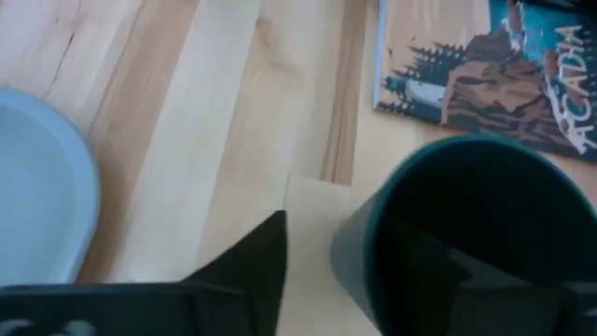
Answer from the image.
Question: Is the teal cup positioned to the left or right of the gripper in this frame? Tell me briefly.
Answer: Right, as far as I can tell.

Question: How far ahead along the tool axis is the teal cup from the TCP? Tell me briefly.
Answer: 0.022 m in the pointing direction.

